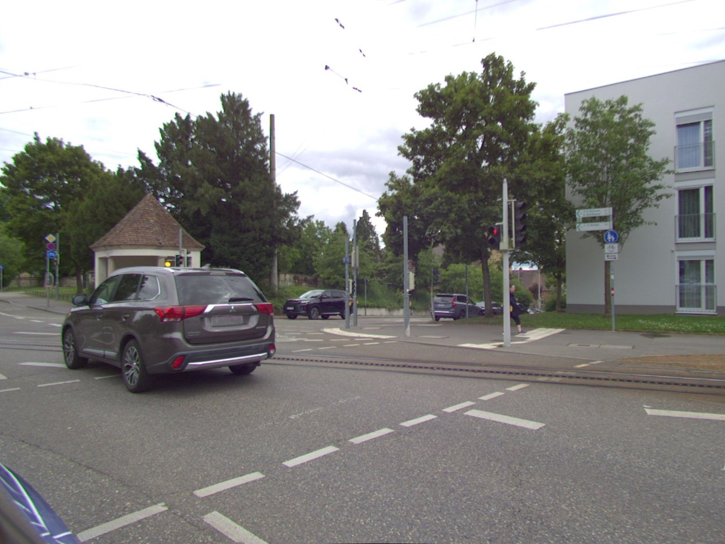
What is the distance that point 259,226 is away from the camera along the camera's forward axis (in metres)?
26.2

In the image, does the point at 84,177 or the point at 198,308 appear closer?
the point at 198,308

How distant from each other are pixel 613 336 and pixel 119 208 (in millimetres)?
25475

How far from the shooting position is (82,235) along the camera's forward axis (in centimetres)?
2575

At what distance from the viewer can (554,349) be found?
1057 cm

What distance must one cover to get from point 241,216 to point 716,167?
71.3ft

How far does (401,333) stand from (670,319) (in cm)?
990

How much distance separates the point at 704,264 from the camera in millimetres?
16855

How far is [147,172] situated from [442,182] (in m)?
18.6

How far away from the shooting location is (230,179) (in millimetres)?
26866

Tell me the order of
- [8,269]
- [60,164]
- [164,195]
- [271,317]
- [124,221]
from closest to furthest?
1. [271,317]
2. [124,221]
3. [164,195]
4. [60,164]
5. [8,269]

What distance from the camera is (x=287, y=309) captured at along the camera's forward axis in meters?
5.80

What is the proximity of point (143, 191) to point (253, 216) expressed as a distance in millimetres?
7115

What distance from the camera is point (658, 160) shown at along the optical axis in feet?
58.1

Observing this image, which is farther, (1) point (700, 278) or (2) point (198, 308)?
(1) point (700, 278)

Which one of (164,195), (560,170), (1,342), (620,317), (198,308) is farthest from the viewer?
(164,195)

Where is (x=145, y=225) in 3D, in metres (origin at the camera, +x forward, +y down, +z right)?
(24.08, -2.32, -11.26)

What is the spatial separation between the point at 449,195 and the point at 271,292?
1121 cm

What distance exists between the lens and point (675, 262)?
1733 centimetres

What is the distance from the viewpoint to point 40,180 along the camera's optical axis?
116ft

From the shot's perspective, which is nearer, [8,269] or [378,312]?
[378,312]

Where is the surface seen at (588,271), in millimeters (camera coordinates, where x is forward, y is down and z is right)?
(19200, -25, 9853)

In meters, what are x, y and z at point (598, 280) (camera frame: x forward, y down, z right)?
(18.96, 0.36, 10.16)
